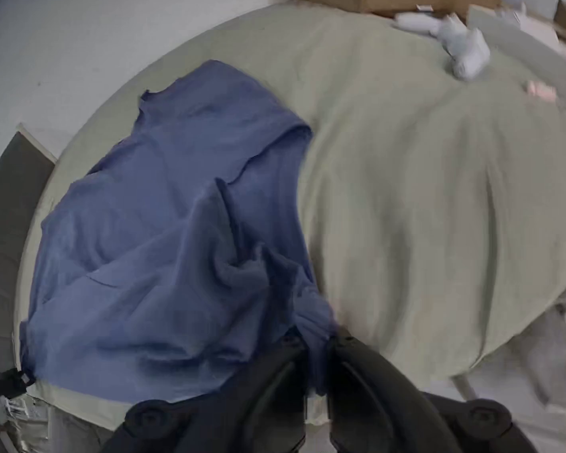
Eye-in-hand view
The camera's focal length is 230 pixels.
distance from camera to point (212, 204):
16 centimetres
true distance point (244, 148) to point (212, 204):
6 centimetres
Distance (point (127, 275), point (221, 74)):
29 centimetres
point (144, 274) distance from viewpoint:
15 centimetres
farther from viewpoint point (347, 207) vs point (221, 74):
point (221, 74)
